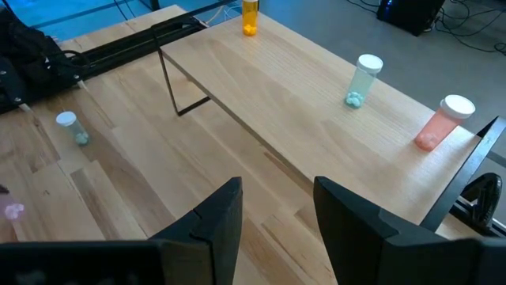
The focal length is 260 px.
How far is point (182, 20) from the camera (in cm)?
64.5
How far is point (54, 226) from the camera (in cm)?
36.6
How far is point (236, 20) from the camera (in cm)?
44.5
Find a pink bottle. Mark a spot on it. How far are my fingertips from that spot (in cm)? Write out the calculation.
Where the fingertips would meet: pixel (283, 186), depth ≈ 10.9 cm
Pink bottle: pixel (455, 110), depth ≈ 24.1 cm
Forward = object depth - fingertip depth = 24.1 - 10.9 = 13.2 cm
Right of the fingertips ≈ 17.7 cm
Down from the fingertips ≈ -4.9 cm
Total distance = sqrt(forward^2 + right^2 + down^2) = sqrt(13.2^2 + 17.7^2 + (-4.9)^2) = 22.6 cm
